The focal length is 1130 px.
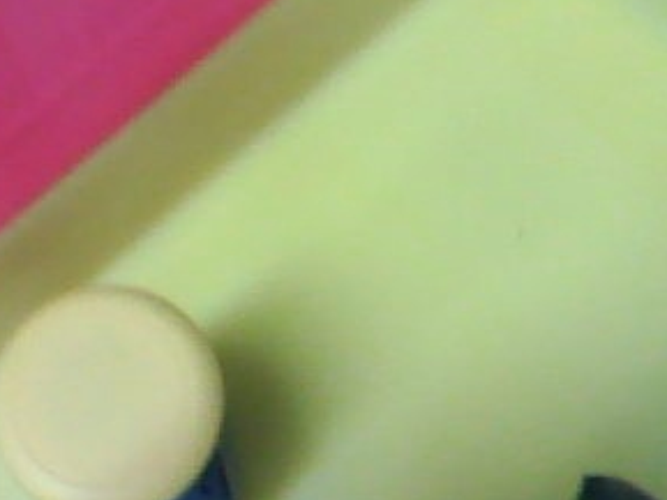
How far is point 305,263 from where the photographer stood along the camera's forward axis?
0.263 metres

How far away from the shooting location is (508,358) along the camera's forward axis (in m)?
0.254

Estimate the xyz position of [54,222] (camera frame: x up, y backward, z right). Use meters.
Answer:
(0.006, -0.247, -0.062)

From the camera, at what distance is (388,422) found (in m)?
0.249

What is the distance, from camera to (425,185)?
0.882 feet

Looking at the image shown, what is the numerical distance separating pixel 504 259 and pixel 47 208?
0.103m

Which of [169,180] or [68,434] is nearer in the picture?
[68,434]

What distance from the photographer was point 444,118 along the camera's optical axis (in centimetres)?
27.5

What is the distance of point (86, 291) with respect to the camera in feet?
0.604

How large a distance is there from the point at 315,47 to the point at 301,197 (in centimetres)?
3.6

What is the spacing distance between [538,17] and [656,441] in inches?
4.16

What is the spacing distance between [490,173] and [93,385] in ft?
0.406

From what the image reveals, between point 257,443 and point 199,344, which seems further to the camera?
point 257,443

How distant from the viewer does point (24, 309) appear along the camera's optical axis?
0.255 meters

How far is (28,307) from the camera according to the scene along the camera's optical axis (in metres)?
0.256

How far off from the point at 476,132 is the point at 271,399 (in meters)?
0.081

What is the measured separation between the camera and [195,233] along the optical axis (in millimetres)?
267

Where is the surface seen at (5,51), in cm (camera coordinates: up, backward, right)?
(5.1, -28.5, -8.4)

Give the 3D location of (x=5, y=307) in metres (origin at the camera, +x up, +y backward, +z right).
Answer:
(-0.013, -0.251, -0.074)

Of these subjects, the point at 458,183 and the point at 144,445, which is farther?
the point at 458,183

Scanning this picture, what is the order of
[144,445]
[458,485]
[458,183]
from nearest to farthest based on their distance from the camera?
[144,445] < [458,485] < [458,183]

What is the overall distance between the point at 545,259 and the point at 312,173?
0.188 ft

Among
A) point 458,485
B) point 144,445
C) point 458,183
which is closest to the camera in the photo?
point 144,445
